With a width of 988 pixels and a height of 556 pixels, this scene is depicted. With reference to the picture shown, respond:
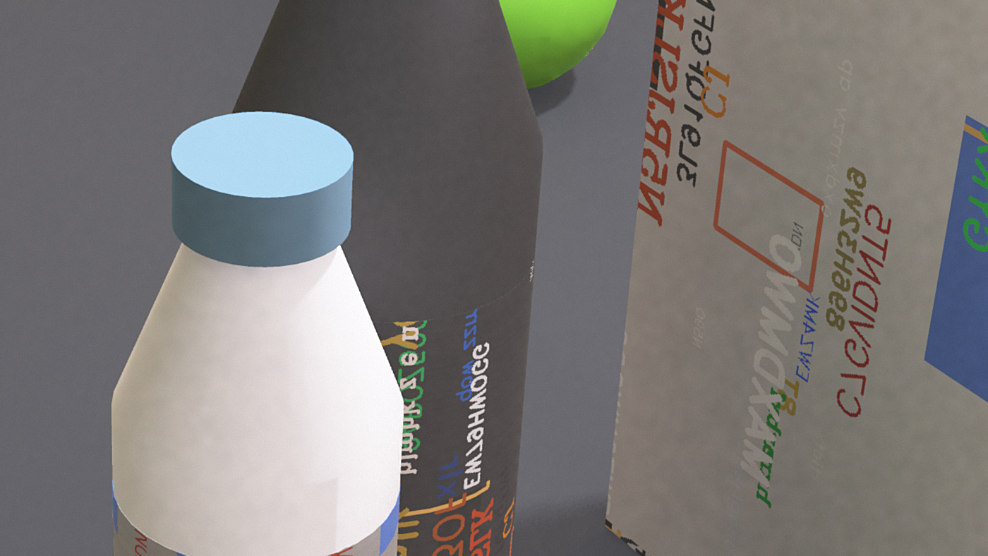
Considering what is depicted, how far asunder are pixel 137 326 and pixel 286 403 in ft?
0.860

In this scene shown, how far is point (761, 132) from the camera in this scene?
532mm

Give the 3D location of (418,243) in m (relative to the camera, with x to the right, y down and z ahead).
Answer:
(-0.014, -0.006, 0.468)

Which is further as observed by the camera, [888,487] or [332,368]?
[888,487]

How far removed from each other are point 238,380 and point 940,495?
0.160 meters

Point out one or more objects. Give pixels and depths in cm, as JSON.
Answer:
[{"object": "bottle", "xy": [257, 363], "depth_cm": 42.8}]

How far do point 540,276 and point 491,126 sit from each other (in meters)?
0.252

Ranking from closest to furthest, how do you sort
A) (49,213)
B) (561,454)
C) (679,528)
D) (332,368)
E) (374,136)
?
1. (332,368)
2. (374,136)
3. (679,528)
4. (561,454)
5. (49,213)

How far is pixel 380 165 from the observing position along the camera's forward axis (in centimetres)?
46.2

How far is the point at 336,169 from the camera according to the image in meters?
0.425

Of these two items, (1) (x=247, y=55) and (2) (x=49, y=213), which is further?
(1) (x=247, y=55)

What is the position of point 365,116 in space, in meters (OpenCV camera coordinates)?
(-0.023, -0.029, 0.461)

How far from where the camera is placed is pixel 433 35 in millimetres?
460

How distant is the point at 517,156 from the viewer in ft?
1.562

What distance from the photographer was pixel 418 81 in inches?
18.11

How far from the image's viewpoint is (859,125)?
50.7 centimetres

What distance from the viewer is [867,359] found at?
524mm

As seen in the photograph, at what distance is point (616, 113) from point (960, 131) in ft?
1.079
